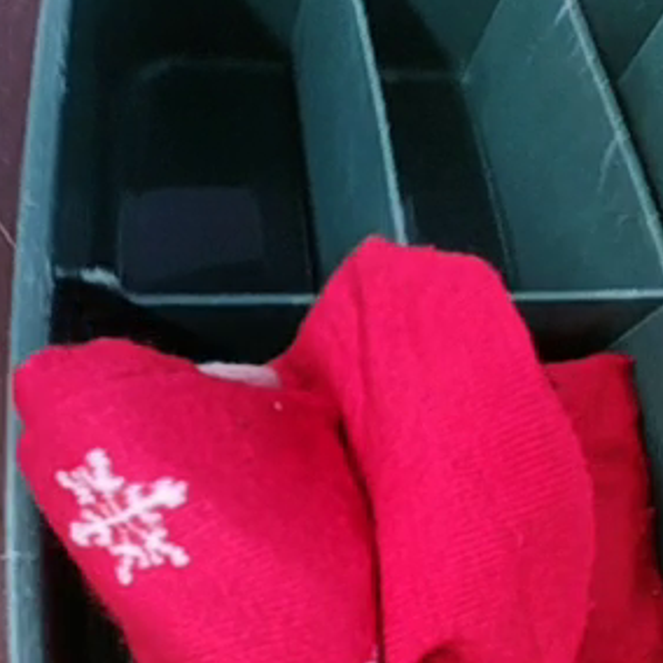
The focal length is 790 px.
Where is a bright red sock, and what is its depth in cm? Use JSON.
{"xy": [468, 456], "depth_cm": 8.0}
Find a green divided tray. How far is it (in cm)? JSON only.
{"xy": [447, 24], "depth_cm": 23.0}
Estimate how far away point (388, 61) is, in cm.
24.4
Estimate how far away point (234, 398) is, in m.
0.09
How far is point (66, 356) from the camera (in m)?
0.09
